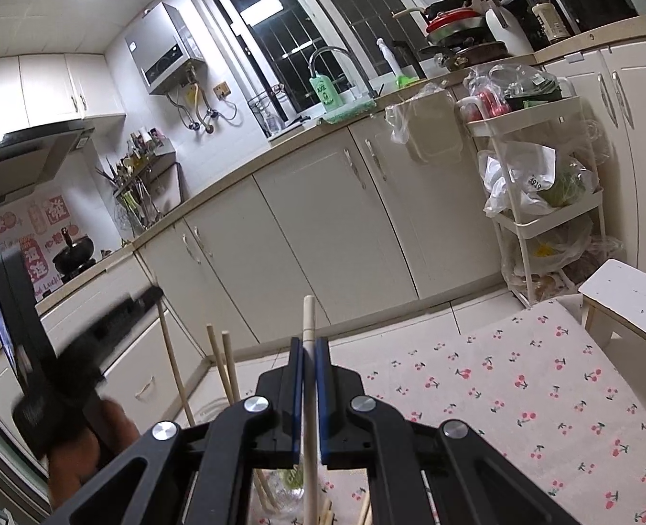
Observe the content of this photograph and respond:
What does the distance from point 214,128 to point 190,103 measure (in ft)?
0.772

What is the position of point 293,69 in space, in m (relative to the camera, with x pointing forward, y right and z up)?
(1.420, -0.157, 1.111)

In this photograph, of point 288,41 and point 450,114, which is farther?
point 288,41

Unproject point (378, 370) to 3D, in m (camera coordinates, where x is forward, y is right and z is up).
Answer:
(0.331, 0.067, -0.128)

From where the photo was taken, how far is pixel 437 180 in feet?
2.718

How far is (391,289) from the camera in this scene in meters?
1.045

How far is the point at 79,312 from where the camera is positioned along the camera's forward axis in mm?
849

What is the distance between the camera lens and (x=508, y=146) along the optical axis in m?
0.611

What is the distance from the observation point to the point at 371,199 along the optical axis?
36.03 inches

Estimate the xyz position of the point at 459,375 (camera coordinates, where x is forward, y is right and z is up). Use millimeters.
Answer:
(264, 142, -114)

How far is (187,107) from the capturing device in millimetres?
1427

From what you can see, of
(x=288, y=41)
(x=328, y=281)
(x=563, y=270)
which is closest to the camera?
(x=563, y=270)

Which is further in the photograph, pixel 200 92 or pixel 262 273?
pixel 200 92

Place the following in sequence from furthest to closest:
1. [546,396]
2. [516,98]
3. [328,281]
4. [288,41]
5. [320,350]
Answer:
[288,41]
[328,281]
[516,98]
[546,396]
[320,350]

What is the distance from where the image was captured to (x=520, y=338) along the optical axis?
0.256m

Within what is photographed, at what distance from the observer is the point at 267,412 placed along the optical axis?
0.075m

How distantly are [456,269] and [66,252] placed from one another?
1695 mm

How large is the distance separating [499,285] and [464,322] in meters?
0.217

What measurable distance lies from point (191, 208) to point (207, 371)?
87.2cm

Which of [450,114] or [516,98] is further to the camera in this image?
[450,114]

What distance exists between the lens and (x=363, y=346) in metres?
1.059

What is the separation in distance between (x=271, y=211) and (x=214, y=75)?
105.2 centimetres

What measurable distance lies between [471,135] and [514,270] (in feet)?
1.442
